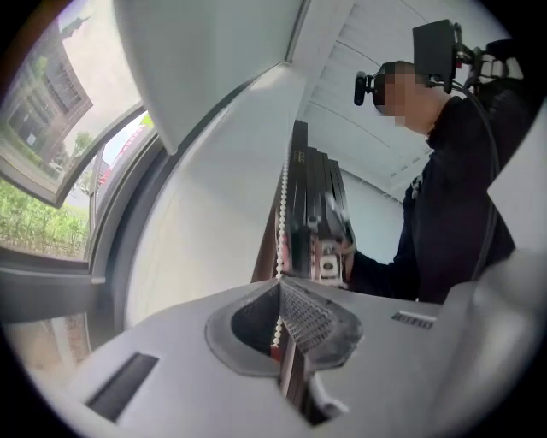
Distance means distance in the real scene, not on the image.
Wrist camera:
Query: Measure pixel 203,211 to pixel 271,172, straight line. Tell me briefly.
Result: They're about 17.2 cm apart.
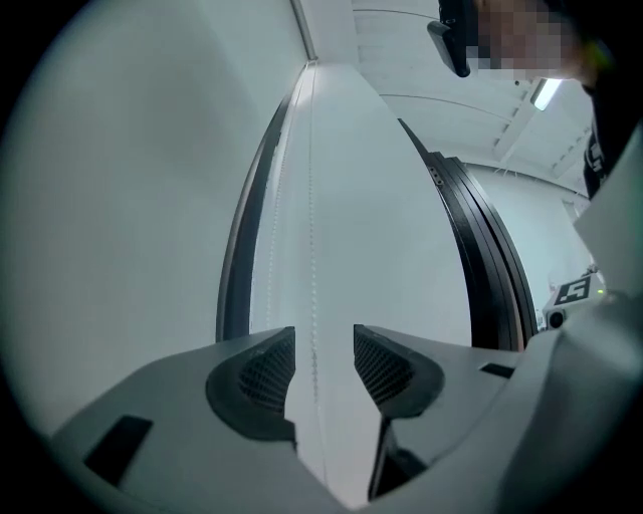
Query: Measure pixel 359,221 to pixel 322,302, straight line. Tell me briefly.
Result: They're about 10.0 cm apart.
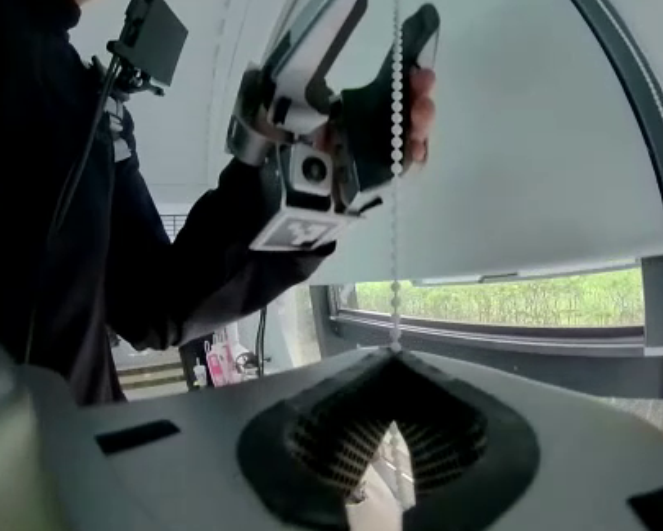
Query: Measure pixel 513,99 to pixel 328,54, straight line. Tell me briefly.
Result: They're about 30.2 cm apart.
